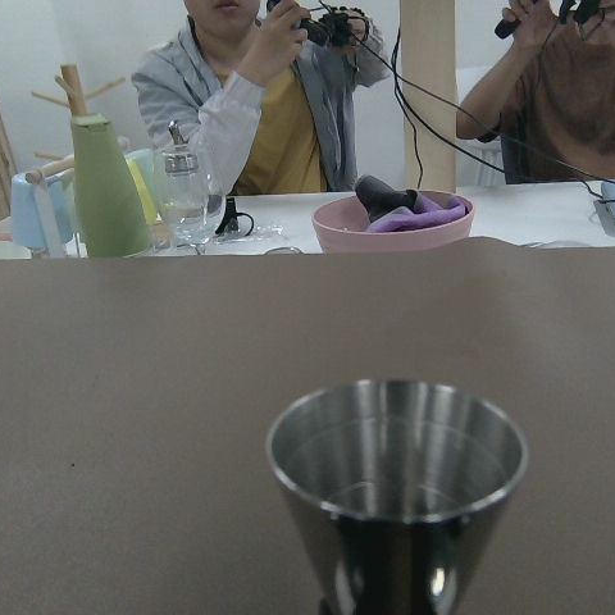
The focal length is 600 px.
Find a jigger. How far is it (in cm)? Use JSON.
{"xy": [399, 473], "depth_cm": 17.5}
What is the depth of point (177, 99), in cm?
123.3
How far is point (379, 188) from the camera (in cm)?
72.4
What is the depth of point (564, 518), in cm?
24.3
